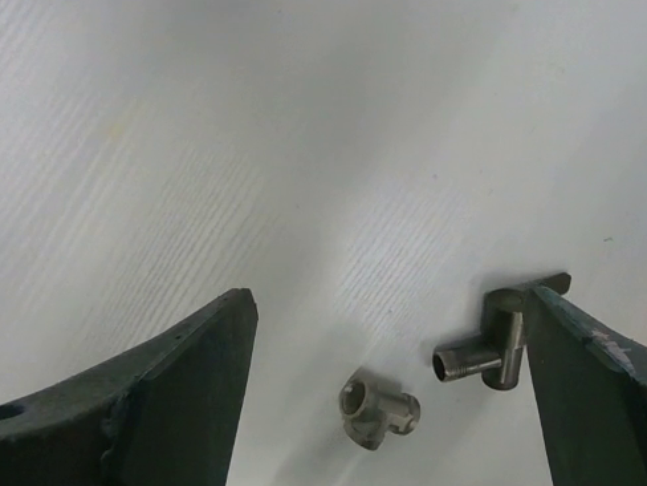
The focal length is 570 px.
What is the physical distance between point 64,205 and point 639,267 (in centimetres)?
39.4

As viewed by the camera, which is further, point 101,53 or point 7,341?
point 7,341

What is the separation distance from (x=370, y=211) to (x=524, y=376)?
199 millimetres

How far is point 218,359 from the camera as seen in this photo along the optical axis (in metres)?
0.122

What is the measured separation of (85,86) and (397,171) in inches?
6.05

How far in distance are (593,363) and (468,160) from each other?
24.5 cm

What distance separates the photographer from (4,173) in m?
0.245

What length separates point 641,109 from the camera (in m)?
0.360

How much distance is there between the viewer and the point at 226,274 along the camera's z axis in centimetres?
29.7

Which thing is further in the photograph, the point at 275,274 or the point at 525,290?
the point at 525,290

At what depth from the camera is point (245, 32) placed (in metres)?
0.255

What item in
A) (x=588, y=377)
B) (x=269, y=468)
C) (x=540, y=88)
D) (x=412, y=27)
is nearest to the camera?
(x=588, y=377)

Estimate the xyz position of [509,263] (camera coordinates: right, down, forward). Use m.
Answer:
(0.124, 0.014, 0.368)

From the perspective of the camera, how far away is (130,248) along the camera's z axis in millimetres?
275

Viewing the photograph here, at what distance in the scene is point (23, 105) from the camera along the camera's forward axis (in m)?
0.238

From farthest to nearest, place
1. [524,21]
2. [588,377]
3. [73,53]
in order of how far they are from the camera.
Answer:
[524,21] → [73,53] → [588,377]

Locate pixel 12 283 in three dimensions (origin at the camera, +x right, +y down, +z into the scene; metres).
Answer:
(-0.132, 0.017, 0.263)

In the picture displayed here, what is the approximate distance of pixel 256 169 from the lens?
0.281 meters

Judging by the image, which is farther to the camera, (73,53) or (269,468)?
(269,468)

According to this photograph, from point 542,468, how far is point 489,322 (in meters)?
0.193

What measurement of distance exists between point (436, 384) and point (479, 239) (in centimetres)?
10.5

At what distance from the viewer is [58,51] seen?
235 mm

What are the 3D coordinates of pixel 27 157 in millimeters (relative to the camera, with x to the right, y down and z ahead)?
(-118, -35, 246)
